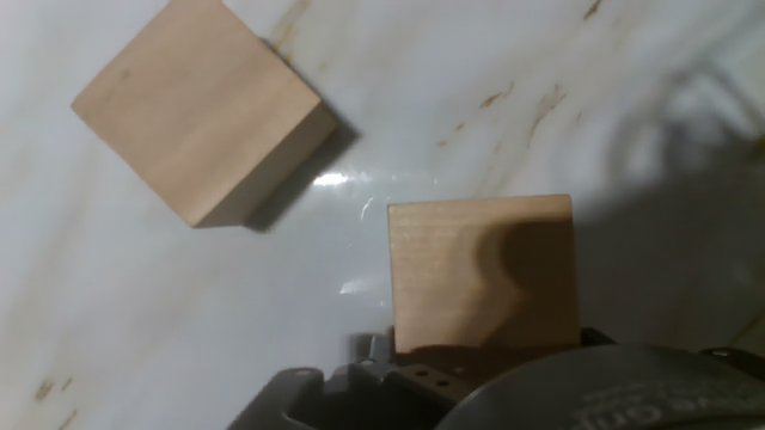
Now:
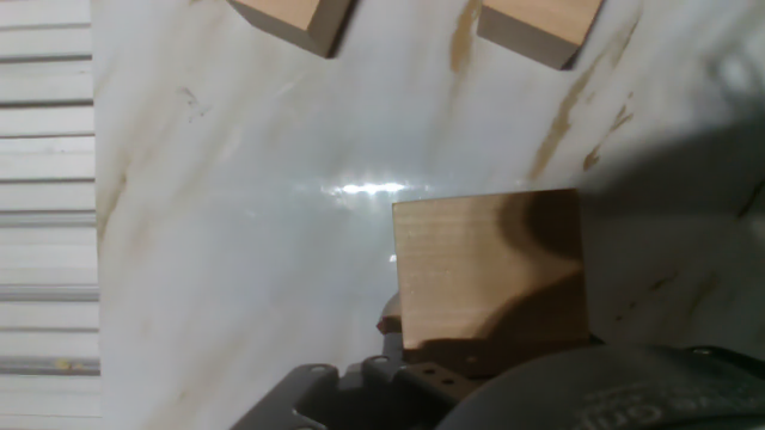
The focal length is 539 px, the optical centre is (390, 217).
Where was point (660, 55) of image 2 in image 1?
out of view
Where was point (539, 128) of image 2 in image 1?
out of view
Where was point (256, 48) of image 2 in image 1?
out of view
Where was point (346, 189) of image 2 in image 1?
out of view
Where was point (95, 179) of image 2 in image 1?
out of view
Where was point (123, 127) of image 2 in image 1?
out of view
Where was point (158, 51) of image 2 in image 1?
out of view
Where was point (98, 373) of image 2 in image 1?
out of view
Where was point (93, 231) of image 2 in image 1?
out of view
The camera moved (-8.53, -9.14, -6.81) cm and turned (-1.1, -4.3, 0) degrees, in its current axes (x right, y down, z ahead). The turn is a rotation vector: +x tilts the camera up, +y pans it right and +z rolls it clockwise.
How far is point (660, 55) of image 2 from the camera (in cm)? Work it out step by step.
Match in image 1: out of view, so can't triangulate
Depth by eye ≈ 29.5 cm
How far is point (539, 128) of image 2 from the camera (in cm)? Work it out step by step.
Match in image 1: out of view, so can't triangulate
Depth by eye ≈ 30.2 cm
